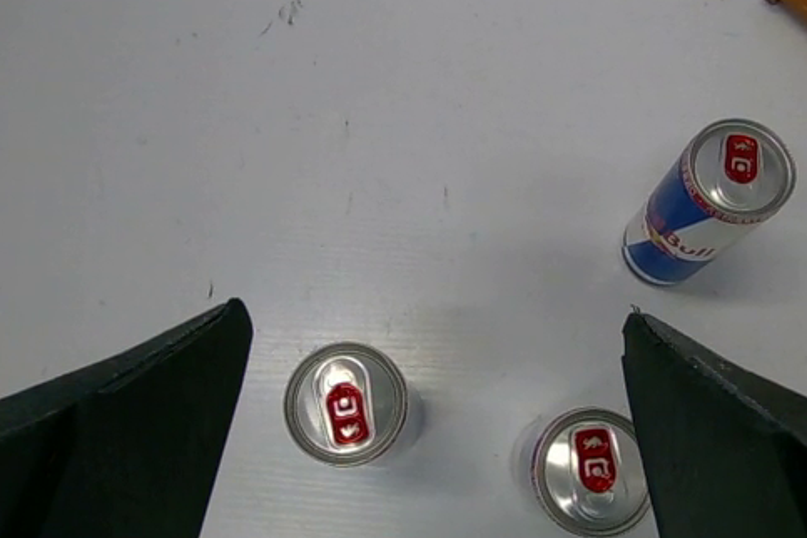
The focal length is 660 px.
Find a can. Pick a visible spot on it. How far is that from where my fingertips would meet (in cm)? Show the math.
Where the fingertips would meet: at (434, 324), depth ≈ 14.9 cm
Can: at (732, 176), depth ≈ 30.7 cm
Ahead = object depth − fingertip depth = 30.7 − 14.9 = 15.8 cm
Right of the fingertips ≈ 13.4 cm
Down from the fingertips ≈ -5.1 cm
Total distance = √(ahead² + right² + down²) = √(15.8² + 13.4² + (-5.1)²) = 21.3 cm
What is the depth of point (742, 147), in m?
0.311
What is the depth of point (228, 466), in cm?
39.1
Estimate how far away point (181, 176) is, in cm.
44.7
